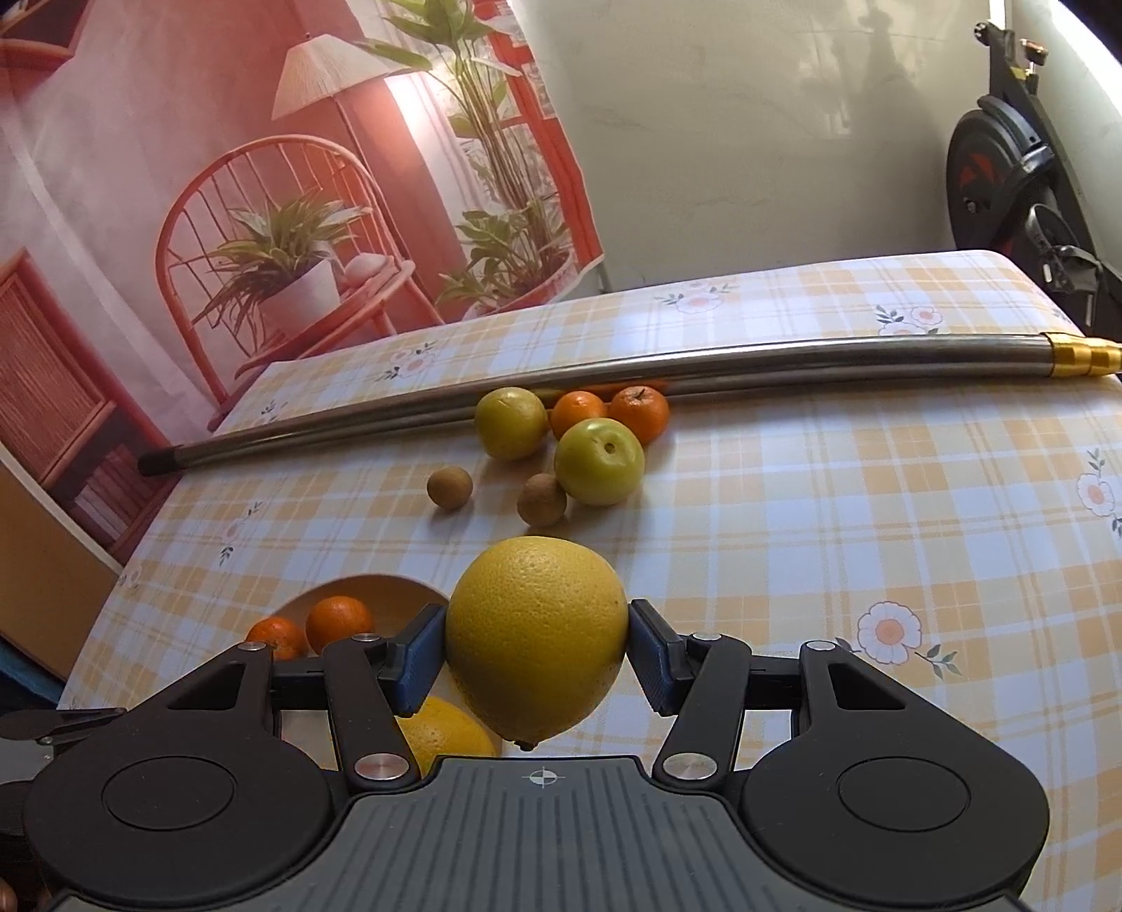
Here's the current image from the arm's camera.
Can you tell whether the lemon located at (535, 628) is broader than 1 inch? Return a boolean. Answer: True
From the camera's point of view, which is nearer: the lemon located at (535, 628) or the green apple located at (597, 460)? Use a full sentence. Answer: Between the green apple located at (597, 460) and the lemon located at (535, 628), the nearer to the camera turns out to be the lemon.
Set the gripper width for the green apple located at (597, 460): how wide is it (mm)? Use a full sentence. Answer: The physical width of the green apple located at (597, 460) comes out to 48 millimetres.
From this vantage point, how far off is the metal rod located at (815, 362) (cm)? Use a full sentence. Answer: The metal rod located at (815, 362) appears at a camera distance of 28 centimetres.
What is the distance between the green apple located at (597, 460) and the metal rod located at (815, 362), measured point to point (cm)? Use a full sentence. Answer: The direct distance between the green apple located at (597, 460) and the metal rod located at (815, 362) works out to 15 centimetres.
